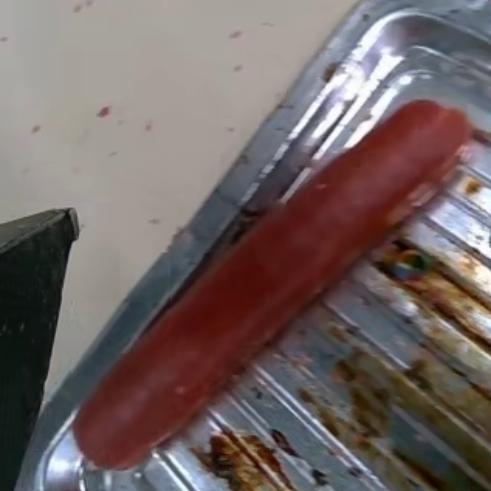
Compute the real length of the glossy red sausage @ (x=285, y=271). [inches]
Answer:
Probably 4.1 inches.
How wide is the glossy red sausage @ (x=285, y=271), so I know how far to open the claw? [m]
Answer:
Just about 0.020 meters.
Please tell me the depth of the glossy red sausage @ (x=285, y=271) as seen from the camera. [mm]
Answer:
It's roughly 120 millimeters from the lens.
